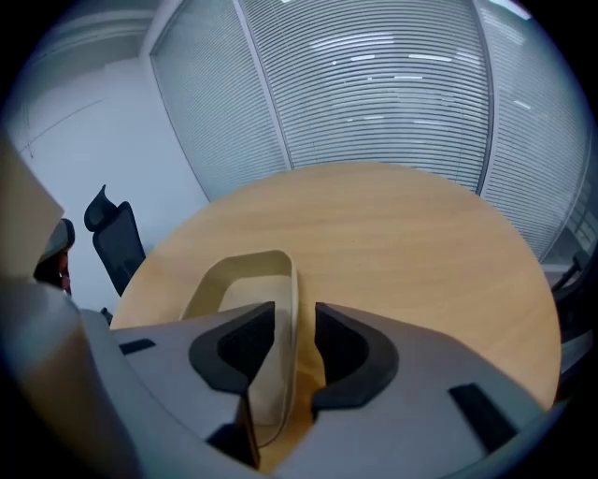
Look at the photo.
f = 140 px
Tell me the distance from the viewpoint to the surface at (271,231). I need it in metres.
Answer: Approximately 0.275 m
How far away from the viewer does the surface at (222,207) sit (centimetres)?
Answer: Approximately 50.5 cm
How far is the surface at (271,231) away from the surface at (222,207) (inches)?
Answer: Approximately 13.8 in
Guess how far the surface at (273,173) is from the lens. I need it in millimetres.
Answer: Approximately 881 mm
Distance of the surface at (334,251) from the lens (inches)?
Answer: Approximately 7.6 in
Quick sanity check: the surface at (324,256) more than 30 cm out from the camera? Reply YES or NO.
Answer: NO
